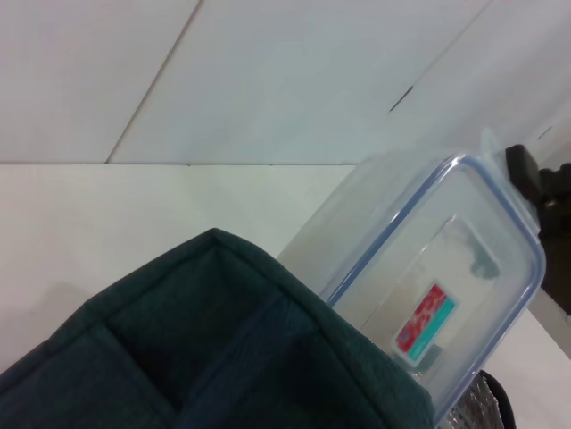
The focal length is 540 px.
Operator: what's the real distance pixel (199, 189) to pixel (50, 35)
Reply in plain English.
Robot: Approximately 23.0 cm.
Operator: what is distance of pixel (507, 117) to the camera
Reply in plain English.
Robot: I'd estimate 101.4 cm.
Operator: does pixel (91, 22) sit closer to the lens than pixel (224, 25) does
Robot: yes
